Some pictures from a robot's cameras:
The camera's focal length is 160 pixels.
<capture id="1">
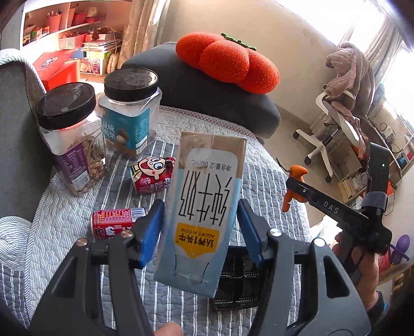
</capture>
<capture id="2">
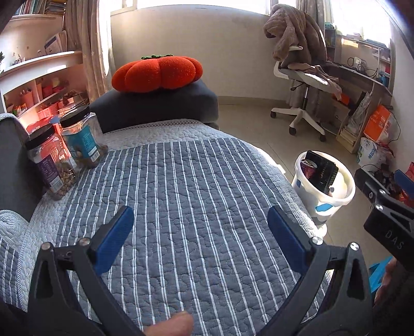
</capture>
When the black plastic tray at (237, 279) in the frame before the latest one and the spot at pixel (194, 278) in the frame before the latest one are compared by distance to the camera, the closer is the spot at pixel (194, 278) in the frame before the latest one.
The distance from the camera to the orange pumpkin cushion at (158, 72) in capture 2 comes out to 0.434 m.
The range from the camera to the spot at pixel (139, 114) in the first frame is 0.222 m.
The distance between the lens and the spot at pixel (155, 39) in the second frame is 1.066 m.
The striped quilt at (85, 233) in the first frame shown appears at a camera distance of 0.188 m.
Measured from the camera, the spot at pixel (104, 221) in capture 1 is 0.175 m away.
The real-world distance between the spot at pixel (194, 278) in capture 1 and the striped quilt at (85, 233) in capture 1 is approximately 0.212 m.
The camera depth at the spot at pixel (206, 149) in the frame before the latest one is 0.103 m.
